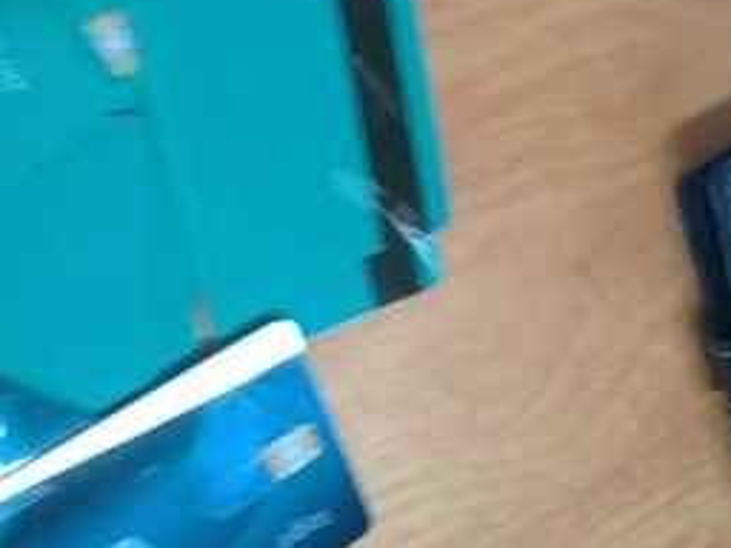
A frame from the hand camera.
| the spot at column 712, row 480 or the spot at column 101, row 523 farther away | the spot at column 712, row 480 |
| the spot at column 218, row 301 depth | 22 cm |
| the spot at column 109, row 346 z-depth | 21 cm |
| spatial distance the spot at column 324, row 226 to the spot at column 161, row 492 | 6 cm |
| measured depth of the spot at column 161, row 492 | 22 cm |
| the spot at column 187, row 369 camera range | 22 cm |
